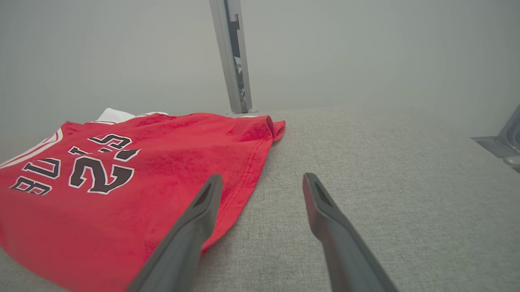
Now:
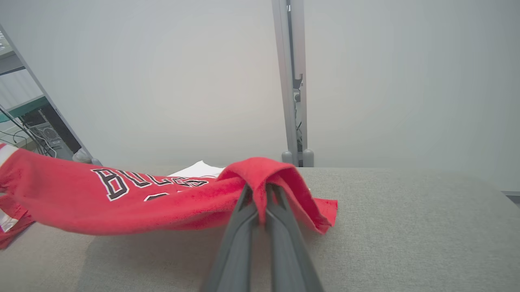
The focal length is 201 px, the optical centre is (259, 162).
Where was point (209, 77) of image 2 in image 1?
[125, 18]
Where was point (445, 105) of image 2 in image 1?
[380, 50]
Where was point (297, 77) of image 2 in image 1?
[232, 18]
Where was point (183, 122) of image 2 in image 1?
[98, 82]
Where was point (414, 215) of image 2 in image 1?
[361, 134]
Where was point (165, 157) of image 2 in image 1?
hidden
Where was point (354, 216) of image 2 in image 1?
[300, 141]
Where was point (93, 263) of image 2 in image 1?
out of view
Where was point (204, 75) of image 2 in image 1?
[119, 16]
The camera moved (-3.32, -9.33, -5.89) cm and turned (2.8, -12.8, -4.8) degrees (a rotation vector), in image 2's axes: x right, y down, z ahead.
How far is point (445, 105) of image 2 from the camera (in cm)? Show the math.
In image 1: (380, 50)
Lens distortion: too large to triangulate
Depth by eye ≈ 51.6 cm
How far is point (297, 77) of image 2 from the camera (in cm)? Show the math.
In image 1: (232, 18)
Lens distortion: small
With the camera's turn undone = (232, 18) rotated by (-2.8, 12.8, 4.8) degrees = (289, 32)
Disparity in y = 32 - 77 = -45 px
Pixels from centre = 32 - 162 = -130 px
Depth = (focal length * move down - pixels from centre * move ahead) / disparity = (201 * (-9.33) - (-130) * (-5.89)) / (-45) = (-1875.33 - 765.7) / (-45) = -2641.03 / (-45) = 58.7 cm
